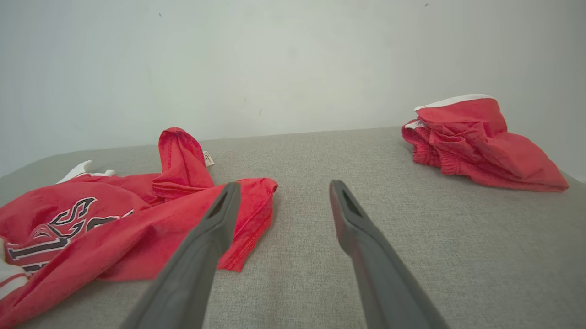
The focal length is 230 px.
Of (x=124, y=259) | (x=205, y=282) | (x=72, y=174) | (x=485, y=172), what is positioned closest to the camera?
(x=205, y=282)

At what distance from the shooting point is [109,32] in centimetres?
50.8

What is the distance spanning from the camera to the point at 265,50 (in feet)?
1.651

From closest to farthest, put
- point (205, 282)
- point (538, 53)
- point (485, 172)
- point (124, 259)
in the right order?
point (205, 282) < point (124, 259) < point (485, 172) < point (538, 53)

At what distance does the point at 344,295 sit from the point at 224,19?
544 millimetres

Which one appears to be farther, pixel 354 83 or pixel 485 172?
pixel 354 83

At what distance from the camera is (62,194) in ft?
0.918

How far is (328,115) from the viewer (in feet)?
1.854

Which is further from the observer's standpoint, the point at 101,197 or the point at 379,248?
the point at 101,197

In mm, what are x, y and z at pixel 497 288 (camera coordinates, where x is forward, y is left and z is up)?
(163, -156, -96)

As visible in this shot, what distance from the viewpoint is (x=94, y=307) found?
0.180 meters

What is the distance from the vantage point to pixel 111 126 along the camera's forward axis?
635 millimetres

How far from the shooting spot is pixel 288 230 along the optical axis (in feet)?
0.734

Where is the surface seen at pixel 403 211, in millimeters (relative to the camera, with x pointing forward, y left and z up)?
(231, -114, -50)

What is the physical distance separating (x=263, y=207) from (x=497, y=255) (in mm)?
206

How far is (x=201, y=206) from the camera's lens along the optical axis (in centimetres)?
21.0

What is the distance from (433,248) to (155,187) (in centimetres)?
28.6

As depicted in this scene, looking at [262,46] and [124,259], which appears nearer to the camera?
[124,259]

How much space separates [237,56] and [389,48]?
0.335 m

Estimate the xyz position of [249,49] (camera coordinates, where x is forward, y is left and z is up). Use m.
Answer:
(0.504, 0.095, 0.254)

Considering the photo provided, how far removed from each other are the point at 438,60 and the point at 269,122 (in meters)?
0.410

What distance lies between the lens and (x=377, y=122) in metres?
0.563

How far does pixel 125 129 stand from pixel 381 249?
766 mm
